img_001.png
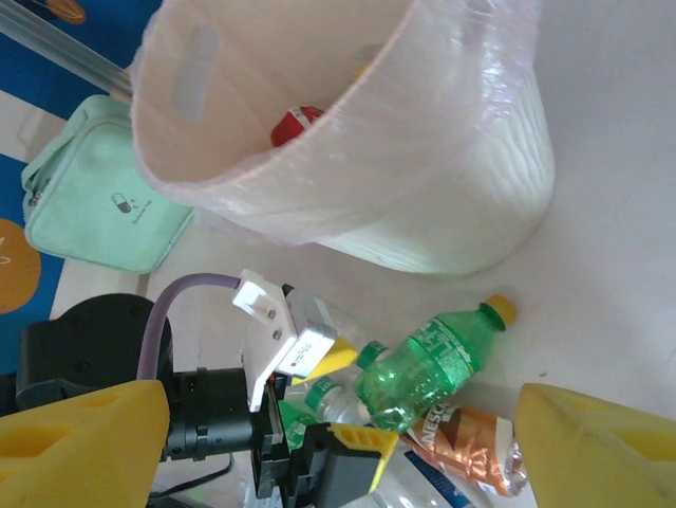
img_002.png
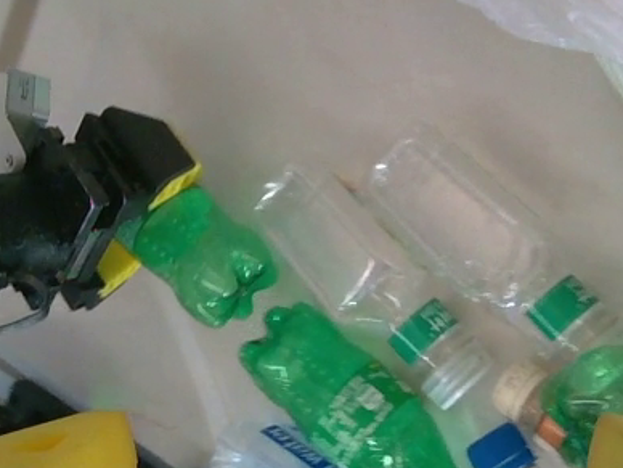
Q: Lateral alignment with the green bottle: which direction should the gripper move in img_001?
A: right
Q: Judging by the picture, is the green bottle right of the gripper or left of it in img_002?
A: left
